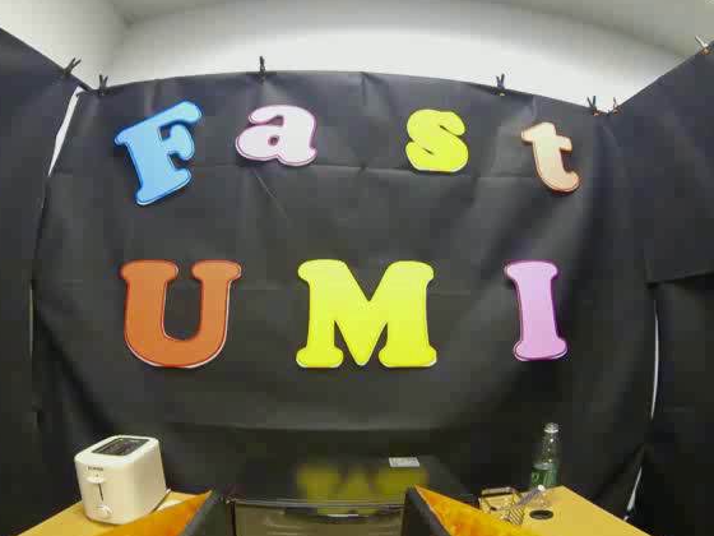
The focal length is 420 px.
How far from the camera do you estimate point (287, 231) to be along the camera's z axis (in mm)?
978

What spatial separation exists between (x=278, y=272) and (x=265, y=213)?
175 millimetres

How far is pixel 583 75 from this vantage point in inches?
59.01

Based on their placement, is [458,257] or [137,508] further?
[458,257]

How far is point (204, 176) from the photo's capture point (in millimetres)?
998

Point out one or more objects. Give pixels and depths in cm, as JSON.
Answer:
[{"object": "bottle", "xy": [546, 456], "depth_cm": 65.5}, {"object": "toaster", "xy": [121, 477], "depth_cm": 49.7}, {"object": "oven", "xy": [328, 534], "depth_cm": 38.5}]

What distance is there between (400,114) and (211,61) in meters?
0.812

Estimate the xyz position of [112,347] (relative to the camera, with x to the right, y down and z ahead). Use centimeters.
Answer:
(-58.5, 20.3, 83.4)

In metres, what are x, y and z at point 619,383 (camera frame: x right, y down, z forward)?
(0.733, 0.326, 0.912)

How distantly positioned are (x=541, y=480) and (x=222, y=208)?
100.5 centimetres

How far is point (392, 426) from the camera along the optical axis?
0.842 meters

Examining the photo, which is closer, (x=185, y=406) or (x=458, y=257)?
(x=185, y=406)

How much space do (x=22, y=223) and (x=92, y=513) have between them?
31.56 inches

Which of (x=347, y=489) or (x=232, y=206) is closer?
(x=347, y=489)

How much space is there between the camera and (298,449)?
809 mm

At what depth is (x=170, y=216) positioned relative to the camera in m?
0.958

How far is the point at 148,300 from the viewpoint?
88.1cm

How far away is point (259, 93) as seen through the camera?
110.2 cm
